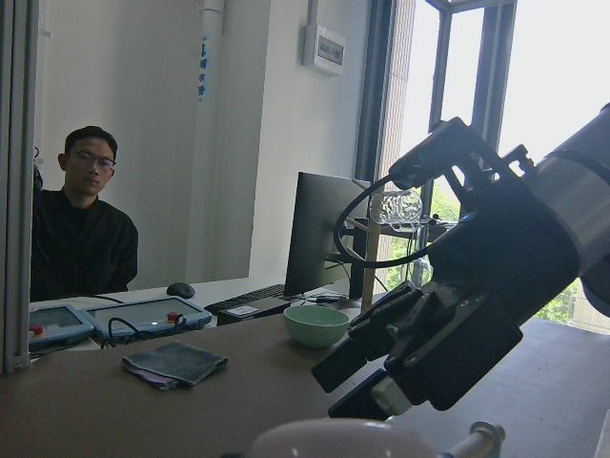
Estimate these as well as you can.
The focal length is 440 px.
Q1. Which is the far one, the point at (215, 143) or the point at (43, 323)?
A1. The point at (215, 143)

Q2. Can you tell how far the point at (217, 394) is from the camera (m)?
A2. 0.65 meters

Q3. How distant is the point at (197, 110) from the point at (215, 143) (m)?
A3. 0.23 meters

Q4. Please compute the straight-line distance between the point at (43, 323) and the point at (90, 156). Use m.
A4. 0.82 meters

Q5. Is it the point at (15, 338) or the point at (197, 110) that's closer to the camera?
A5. The point at (15, 338)

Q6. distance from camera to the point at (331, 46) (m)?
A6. 2.87 meters

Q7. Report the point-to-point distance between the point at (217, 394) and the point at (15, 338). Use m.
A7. 0.31 meters

